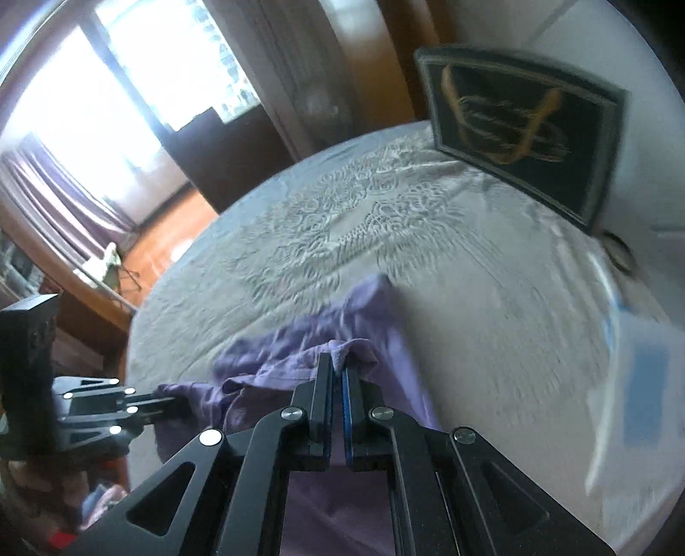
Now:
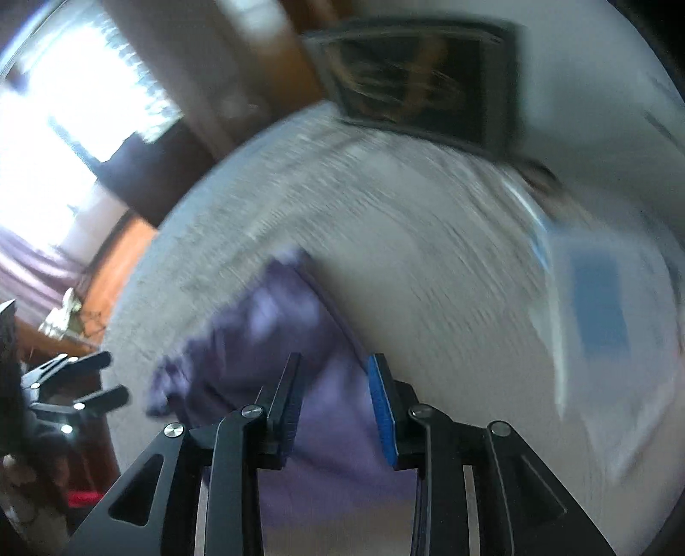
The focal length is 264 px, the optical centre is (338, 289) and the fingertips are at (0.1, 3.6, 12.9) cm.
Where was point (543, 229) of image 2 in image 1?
[615, 309]
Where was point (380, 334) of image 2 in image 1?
[448, 382]
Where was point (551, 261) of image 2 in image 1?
[617, 344]
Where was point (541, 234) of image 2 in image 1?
[613, 314]
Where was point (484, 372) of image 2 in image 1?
[537, 439]
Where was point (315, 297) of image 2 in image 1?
[390, 327]
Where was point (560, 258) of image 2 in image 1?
[625, 342]
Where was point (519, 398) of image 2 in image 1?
[559, 470]
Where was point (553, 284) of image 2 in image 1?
[614, 368]
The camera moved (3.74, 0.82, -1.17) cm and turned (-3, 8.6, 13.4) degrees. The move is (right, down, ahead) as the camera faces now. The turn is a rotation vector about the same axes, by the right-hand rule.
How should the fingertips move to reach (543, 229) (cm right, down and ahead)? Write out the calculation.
Match in image 1: (615, 309)
Lens distortion: too large to triangulate
Depth ~ 17.5 cm
Right of the camera ~ 18.0 cm
Down from the camera ~ -5.2 cm
Offset = (right, down, depth) - fingertips = (18.0, -5.2, 17.5) - (0.1, 3.6, 12.9) = (17.9, -8.8, 4.6) cm
Between the fingers? no
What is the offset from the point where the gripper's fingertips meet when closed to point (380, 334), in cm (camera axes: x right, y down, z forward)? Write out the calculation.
Match in image 1: (448, 382)
Lens distortion: too large to triangulate
Depth ~ 21.0 cm
Right of the camera = (x - centre x) * depth / focal length = (380 - 338) * 21.0 / 264 = 3.3 cm
Down from the camera = (y - centre y) * depth / focal length = (334 - 289) * 21.0 / 264 = 3.6 cm
Offset = (right, down, depth) - fingertips = (3.3, 3.6, 21.0) - (0.1, 3.6, 12.9) = (3.2, 0.0, 8.1) cm
Between the fingers? no
